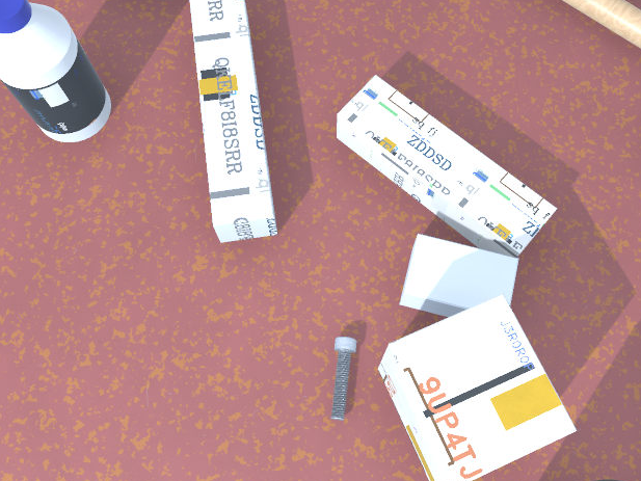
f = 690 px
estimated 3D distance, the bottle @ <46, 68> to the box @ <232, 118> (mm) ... 133
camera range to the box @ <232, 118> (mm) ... 524
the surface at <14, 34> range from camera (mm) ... 455
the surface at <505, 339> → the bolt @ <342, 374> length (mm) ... 129
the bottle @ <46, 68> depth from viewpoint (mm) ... 473
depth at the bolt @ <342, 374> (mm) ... 487
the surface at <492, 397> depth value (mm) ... 395
